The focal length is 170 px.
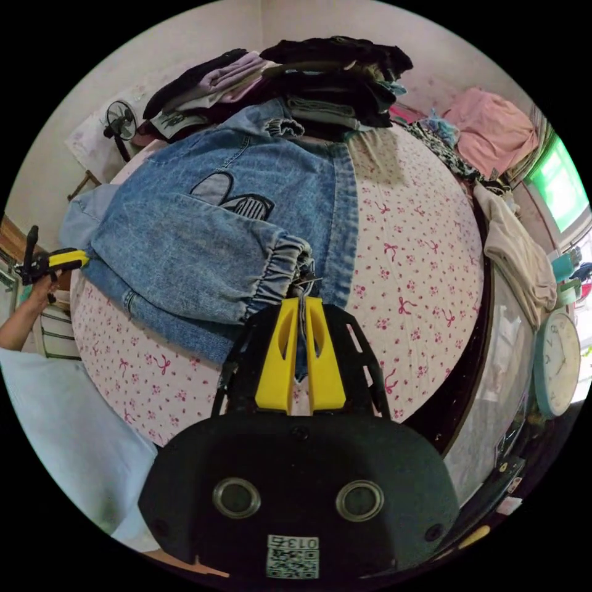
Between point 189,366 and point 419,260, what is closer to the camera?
point 189,366

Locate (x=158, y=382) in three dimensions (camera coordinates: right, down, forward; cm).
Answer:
(-21.3, 12.5, 19.6)

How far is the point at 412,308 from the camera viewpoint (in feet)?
0.753

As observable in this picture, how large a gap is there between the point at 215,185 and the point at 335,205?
0.236m

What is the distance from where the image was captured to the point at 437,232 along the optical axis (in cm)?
27.1

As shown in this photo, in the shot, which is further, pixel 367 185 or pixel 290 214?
pixel 367 185

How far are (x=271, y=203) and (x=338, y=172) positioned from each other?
156 mm

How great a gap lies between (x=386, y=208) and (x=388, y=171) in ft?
0.508

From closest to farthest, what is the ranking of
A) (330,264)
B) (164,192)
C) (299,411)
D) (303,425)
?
(303,425) → (299,411) → (330,264) → (164,192)

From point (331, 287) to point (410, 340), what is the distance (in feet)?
0.469

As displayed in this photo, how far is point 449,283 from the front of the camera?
0.242 meters

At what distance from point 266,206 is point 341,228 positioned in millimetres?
130

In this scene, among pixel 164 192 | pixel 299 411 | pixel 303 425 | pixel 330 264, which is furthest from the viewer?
pixel 164 192

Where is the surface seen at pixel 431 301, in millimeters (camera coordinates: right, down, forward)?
(222, 1, 233)

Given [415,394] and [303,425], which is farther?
[415,394]

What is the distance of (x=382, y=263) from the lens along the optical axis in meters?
0.248

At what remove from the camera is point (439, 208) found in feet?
0.961

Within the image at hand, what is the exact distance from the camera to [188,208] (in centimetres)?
23.6

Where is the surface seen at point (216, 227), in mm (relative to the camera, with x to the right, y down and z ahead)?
(-114, -103, 214)

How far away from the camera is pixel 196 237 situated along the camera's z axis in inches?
8.49

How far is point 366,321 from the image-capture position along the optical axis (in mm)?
225

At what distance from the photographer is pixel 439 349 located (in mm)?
213

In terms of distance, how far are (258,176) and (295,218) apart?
0.472 feet
